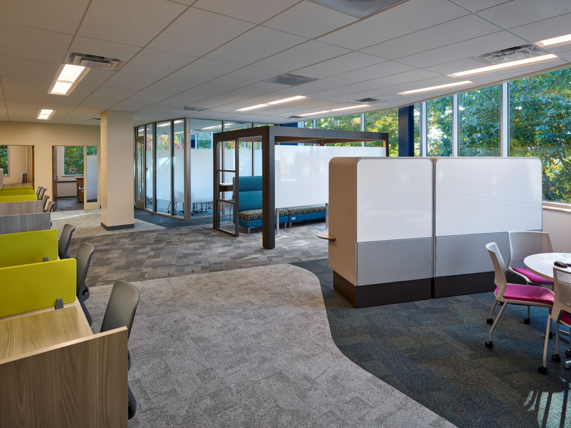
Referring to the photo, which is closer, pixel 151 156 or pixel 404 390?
pixel 404 390

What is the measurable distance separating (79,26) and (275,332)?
10.8 ft

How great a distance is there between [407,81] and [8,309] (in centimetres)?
568

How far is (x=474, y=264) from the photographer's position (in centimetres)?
450

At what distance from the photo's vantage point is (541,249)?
3996mm

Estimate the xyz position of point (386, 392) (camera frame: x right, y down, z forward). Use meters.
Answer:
(0.68, 1.21, 2.56)

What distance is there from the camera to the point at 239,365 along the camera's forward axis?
2.91 m

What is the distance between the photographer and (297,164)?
7.84m

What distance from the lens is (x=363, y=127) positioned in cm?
984

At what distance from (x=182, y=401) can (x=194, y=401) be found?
8 cm

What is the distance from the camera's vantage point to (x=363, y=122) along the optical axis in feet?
32.2

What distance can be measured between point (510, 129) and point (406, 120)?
7.88 ft

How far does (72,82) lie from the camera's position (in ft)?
19.2

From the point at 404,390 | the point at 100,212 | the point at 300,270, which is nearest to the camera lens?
the point at 404,390

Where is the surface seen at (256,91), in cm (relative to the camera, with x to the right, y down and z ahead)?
(-51, -215, 664)

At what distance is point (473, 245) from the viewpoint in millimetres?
4461

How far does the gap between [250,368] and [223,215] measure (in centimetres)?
823

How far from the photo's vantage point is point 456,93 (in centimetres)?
693

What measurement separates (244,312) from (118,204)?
20.4ft

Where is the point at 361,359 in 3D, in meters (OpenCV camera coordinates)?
(0.60, 1.16, 3.01)

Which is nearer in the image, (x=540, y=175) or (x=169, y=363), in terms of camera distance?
(x=169, y=363)

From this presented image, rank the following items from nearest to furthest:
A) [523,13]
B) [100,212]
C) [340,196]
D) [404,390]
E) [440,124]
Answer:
[404,390] < [523,13] < [340,196] < [440,124] < [100,212]
